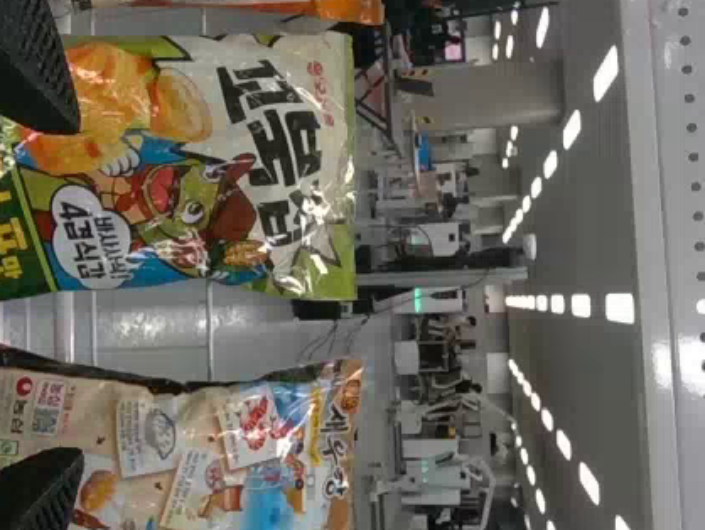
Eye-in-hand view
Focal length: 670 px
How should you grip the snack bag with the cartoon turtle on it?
Gently, to avoid crushing the chips
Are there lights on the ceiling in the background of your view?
Yes, many of them
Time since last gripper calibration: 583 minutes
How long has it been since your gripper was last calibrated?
583 minutes
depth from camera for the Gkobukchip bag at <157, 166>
33.1 cm
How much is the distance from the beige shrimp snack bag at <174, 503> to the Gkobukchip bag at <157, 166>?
16.4 cm
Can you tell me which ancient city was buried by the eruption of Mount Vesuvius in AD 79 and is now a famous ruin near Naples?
The ancient city was Pompeii.
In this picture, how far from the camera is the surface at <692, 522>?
34.3 cm
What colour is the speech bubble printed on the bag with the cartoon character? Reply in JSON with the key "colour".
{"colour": "white"}
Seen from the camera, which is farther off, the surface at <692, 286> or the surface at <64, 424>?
the surface at <692, 286>
